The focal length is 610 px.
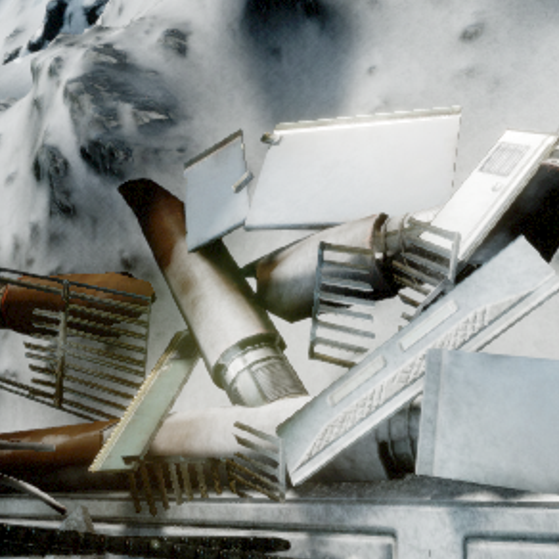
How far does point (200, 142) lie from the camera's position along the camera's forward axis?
10.3 feet

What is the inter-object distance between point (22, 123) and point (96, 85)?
0.79 meters

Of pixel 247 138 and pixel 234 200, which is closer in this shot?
pixel 234 200

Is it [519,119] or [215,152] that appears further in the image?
[215,152]

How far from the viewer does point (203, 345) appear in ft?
7.64

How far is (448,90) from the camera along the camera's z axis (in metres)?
2.50

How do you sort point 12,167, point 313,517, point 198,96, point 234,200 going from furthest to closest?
point 12,167
point 198,96
point 234,200
point 313,517

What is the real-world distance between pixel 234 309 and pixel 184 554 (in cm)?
88

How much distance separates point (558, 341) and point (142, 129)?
7.57 feet

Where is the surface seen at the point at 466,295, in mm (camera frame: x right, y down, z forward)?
(528, 43, 1677)

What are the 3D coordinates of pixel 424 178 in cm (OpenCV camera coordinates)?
(53, -36, 215)

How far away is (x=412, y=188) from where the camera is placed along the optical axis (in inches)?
84.7

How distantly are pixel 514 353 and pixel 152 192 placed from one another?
1734mm

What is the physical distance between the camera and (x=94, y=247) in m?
3.22

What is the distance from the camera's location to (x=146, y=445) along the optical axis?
7.18ft

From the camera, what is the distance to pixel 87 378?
10.1ft

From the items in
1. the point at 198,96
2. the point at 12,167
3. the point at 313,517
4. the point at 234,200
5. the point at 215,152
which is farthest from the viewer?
the point at 12,167

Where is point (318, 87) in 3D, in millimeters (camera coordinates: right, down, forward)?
(204, -946, 2967)

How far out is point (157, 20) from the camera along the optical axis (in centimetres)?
360

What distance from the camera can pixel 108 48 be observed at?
3.48 metres

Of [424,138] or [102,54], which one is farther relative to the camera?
[102,54]

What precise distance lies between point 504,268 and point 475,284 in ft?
0.29

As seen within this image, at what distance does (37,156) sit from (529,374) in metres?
2.90
